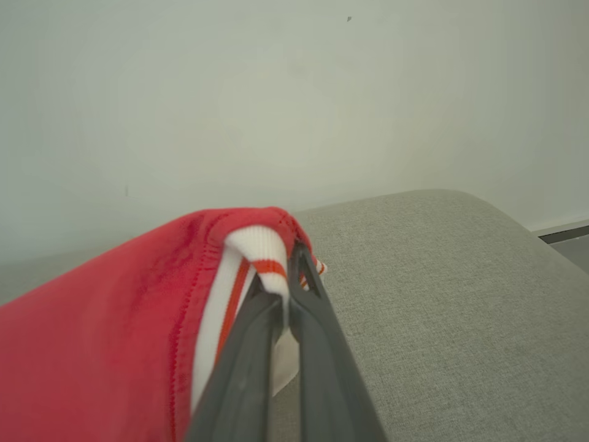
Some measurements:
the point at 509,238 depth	12.8 in.
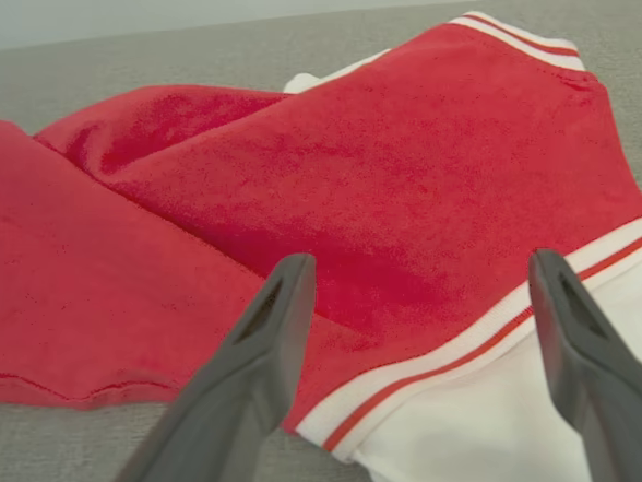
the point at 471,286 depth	7.7 in.
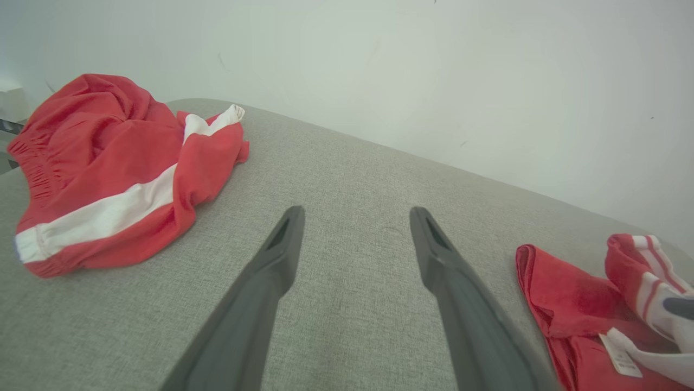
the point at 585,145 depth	24.1 in.
